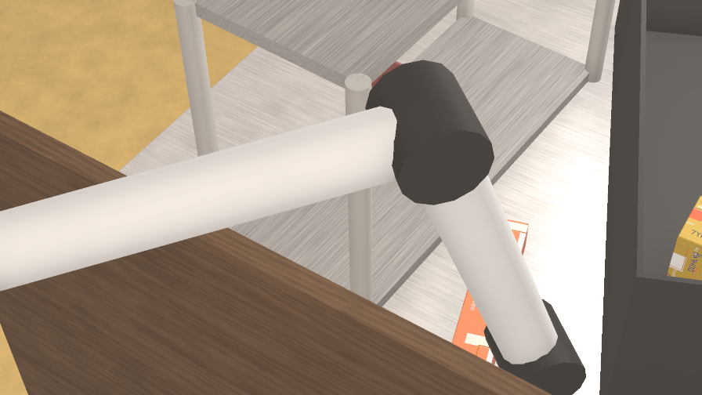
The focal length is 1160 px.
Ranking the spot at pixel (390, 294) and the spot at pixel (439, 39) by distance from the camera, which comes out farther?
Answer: the spot at pixel (439, 39)
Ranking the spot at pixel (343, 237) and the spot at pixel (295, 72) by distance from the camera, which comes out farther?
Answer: the spot at pixel (295, 72)
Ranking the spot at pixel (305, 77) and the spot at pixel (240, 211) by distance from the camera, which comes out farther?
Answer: the spot at pixel (305, 77)
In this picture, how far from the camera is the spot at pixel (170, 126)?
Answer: about 1.37 meters
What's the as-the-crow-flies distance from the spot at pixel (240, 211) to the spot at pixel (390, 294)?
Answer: about 0.52 meters
